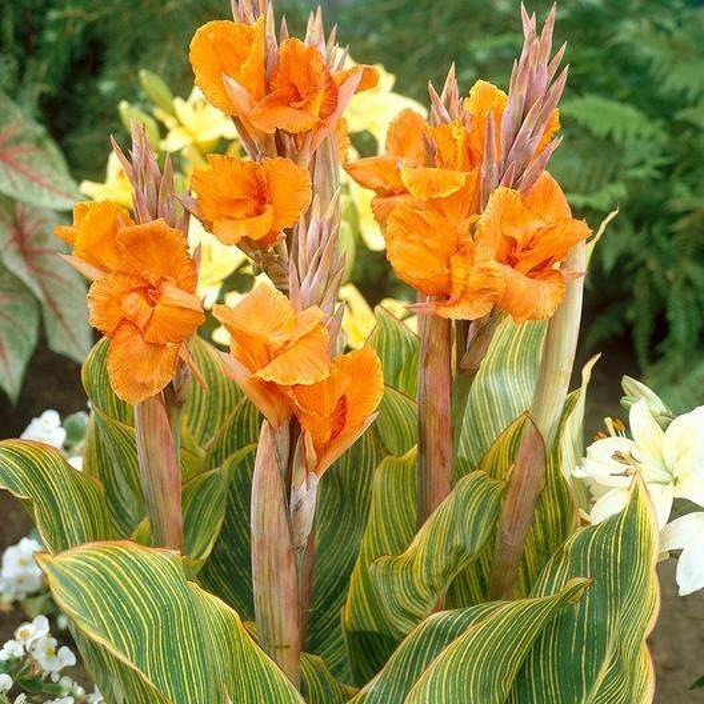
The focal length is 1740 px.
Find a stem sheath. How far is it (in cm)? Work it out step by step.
Position in the image: (275, 563)
Endpoints: (264, 422), (296, 686)
Apparent span = sqrt((296 - 264)^2 + (686 - 422)^2) = 266 px
Real span ≈ 22.2 cm
Depth = focal length * real span / apparent span = 1740 * 22.2 / 266 = 145.2 cm
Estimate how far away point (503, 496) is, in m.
1.579
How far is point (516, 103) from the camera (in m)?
1.407
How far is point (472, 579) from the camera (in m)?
1.710
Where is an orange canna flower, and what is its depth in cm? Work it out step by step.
Position in the image: (146, 308)
Endpoints: (135, 403), (156, 220)
Apparent span = sqrt((156 - 135)^2 + (403 - 220)^2) = 184 px
Real span ≈ 14.8 cm
Depth = focal length * real span / apparent span = 1740 * 14.8 / 184 = 140.0 cm
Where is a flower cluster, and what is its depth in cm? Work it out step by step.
Position in the image: (479, 195)
Endpoints: (463, 318), (524, 16)
Apparent span = sqrt((524 - 463)^2 + (318 - 16)^2) = 308 px
Real span ≈ 25.0 cm
Depth = focal length * real span / apparent span = 1740 * 25.0 / 308 = 141.2 cm
